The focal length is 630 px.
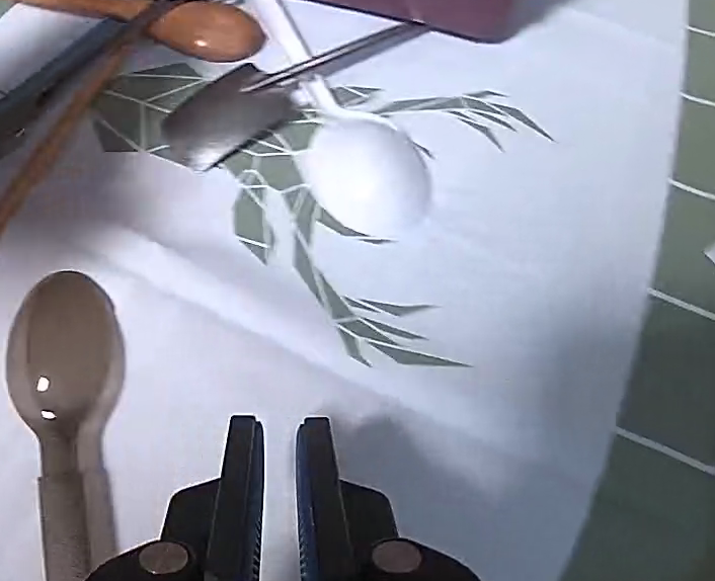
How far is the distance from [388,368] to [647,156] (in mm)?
123

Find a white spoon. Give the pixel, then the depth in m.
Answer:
(364, 182), 0.192 m

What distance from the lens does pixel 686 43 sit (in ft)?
0.752

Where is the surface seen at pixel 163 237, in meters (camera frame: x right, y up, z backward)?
(-0.059, 0.016, -0.183)

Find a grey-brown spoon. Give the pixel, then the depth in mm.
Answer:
(67, 378), 150 mm

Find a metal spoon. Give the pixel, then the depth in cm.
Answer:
(234, 118), 20.4 cm

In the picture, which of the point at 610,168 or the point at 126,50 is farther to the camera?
the point at 126,50

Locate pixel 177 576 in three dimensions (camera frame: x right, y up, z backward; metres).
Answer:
(-0.022, -0.036, -0.070)

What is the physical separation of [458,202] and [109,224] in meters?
0.110

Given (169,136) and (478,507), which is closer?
(478,507)

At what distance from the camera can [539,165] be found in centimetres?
19.9

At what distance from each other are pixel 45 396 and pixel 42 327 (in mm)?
20

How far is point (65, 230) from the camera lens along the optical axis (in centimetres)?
18.4

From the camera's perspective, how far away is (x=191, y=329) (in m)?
0.167

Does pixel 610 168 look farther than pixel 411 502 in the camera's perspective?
Yes

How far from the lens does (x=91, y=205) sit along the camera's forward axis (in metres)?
0.189

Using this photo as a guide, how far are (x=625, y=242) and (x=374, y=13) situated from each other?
13.2cm

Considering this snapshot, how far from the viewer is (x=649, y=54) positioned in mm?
227

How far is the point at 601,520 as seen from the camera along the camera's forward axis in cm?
14.1

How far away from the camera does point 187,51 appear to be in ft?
0.735

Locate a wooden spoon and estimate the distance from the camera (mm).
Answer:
(183,21), 223 mm
